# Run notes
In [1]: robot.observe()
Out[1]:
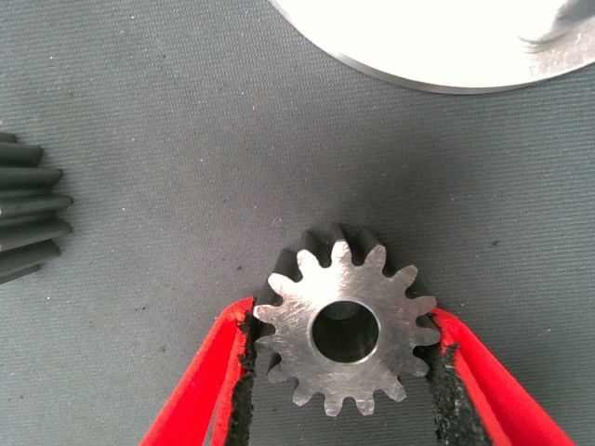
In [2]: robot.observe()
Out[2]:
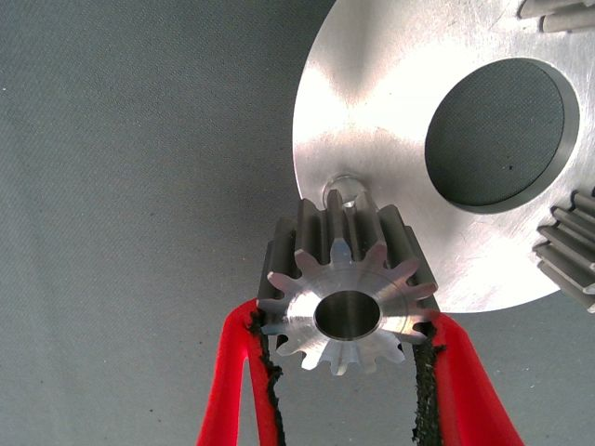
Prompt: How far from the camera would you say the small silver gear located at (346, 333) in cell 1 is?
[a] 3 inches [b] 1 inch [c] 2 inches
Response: a

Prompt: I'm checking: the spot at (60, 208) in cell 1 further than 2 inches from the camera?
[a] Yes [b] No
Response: a

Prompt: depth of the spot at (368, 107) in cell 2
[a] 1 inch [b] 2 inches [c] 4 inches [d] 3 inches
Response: c

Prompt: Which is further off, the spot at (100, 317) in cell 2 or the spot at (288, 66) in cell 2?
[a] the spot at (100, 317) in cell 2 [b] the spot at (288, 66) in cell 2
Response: a

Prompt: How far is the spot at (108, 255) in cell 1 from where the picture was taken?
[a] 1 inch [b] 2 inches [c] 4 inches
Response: c

